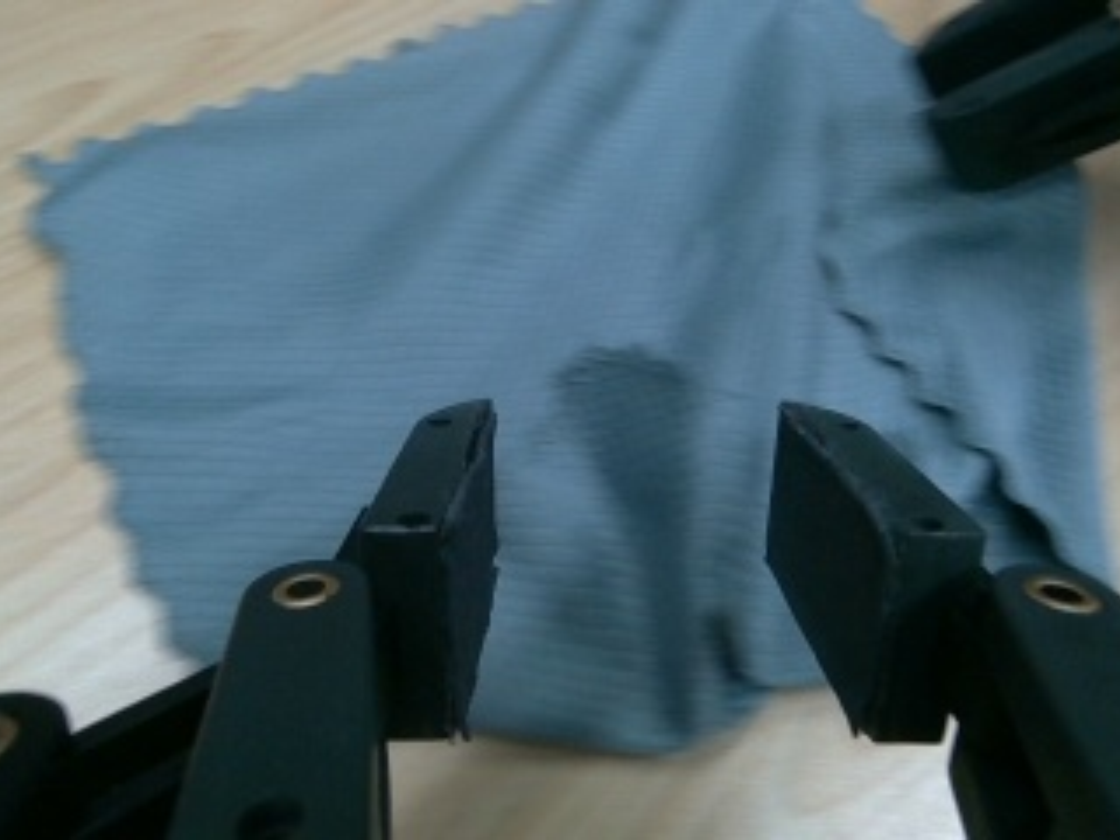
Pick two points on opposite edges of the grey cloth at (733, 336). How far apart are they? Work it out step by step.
True size: about 22.4 cm
Endpoints: (122, 525), (1079, 231)
Apparent size = sqrt((1079 - 122)^2 + (525 - 231)^2) = 1001 px
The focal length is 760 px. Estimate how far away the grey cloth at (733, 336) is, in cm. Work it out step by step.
Distance from the camera = focal length * true size / apparent size = 760 * 22.4 / 1001 = 17.0 cm
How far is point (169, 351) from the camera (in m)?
0.15
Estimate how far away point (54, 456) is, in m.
0.14
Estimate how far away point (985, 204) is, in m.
0.19
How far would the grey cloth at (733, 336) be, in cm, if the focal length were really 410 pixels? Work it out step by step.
Distance from the camera = focal length * true size / apparent size = 410 * 22.4 / 1001 = 9.2 cm
